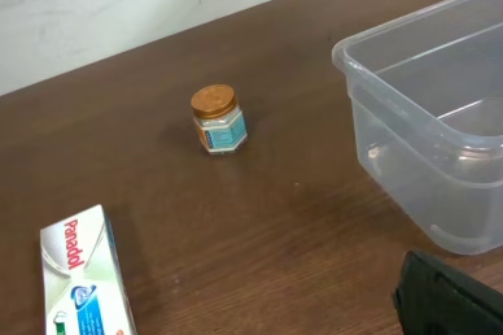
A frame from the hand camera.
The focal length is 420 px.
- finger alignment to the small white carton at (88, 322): 6.4 centimeters left, 14.0 centimeters down
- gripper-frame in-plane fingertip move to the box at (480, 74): 22.2 centimeters right, 3.5 centimeters down
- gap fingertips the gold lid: 27.9 centimeters
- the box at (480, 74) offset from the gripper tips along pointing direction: 24.3 centimeters
